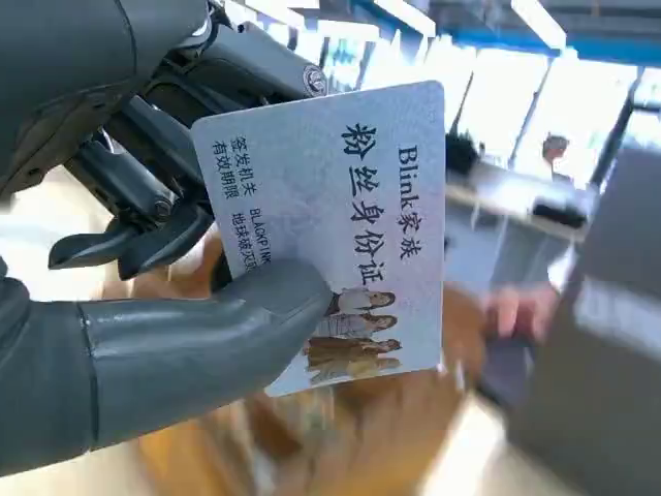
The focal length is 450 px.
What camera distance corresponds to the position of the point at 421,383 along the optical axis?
0.702 feet

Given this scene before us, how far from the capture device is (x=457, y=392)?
0.824ft

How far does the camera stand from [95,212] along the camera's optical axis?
665 millimetres

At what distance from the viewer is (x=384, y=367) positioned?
0.144 m

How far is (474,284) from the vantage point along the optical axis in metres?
2.529

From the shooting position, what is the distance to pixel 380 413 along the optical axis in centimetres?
19.8

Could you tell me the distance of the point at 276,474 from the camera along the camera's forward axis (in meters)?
0.178

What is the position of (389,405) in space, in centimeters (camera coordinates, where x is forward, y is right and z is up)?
(20.0, 2.6, -7.1)

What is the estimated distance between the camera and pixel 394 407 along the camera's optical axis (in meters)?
0.203

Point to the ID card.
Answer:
(343, 233)

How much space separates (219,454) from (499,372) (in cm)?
34.7

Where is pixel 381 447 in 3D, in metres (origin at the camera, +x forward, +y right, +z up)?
(0.214, 0.024, -0.097)
